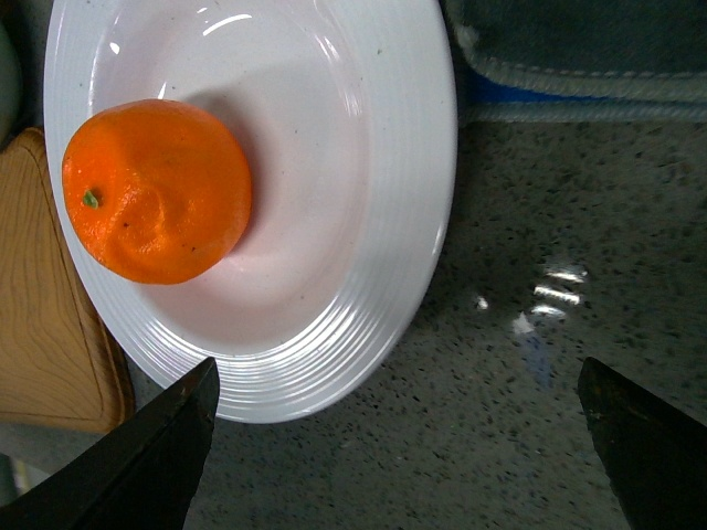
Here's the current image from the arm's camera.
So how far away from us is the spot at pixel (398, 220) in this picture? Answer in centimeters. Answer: 13.4 cm
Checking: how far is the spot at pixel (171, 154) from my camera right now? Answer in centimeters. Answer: 15.6 cm
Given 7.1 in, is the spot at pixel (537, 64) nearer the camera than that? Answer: yep
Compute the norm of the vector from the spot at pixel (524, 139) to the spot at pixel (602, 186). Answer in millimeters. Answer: 28 mm
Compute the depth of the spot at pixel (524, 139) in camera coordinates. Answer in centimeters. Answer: 14.0 cm
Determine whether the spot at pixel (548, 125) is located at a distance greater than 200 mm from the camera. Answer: nope
